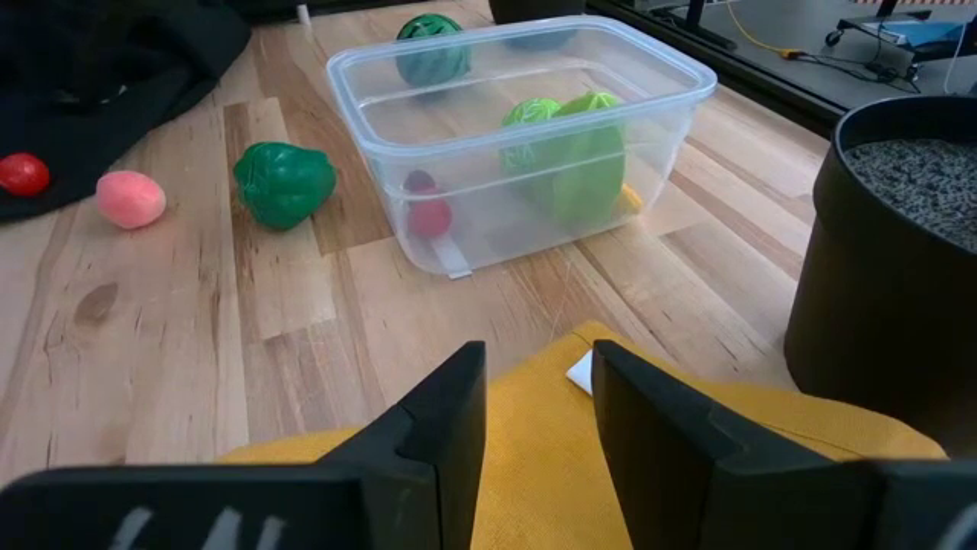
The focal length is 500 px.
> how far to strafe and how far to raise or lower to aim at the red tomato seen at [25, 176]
Left by 293 mm / up by 8 mm.
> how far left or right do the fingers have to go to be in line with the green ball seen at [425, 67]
Left by 51 mm.
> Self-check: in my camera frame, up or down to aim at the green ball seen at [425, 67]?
Up.
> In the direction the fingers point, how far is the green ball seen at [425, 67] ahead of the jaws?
Approx. 215 mm.
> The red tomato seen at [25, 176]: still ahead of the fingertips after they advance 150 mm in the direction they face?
Yes.
